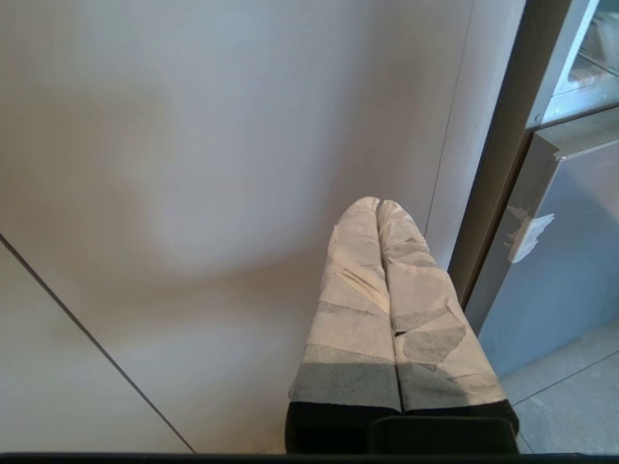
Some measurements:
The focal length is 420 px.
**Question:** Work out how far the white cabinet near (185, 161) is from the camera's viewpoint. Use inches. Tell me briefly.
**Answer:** Maybe 15.5 in.

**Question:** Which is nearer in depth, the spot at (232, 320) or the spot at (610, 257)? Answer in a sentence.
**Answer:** The spot at (232, 320) is nearer the lens.

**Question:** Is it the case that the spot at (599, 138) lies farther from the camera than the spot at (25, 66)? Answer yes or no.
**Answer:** Yes

